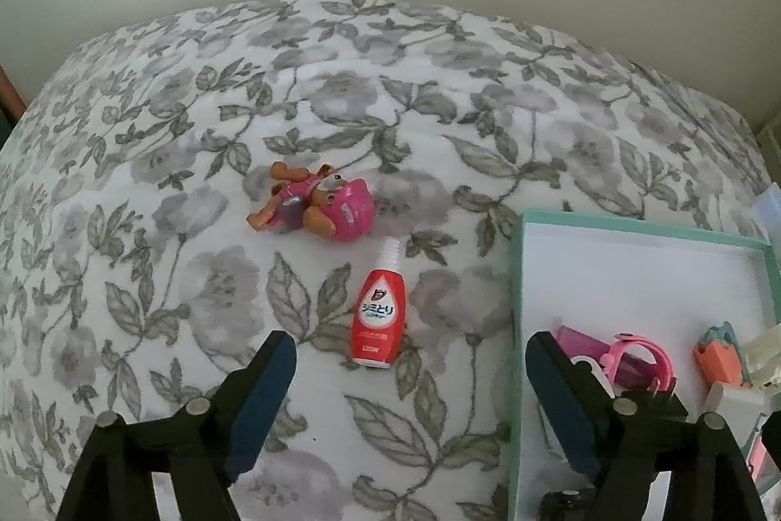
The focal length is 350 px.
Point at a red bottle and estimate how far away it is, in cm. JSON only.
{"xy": [380, 313], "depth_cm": 17.9}
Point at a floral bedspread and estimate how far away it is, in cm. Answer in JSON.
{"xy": [116, 280], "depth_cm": 19.7}
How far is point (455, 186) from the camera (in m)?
0.233
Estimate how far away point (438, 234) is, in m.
0.219
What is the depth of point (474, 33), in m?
0.315
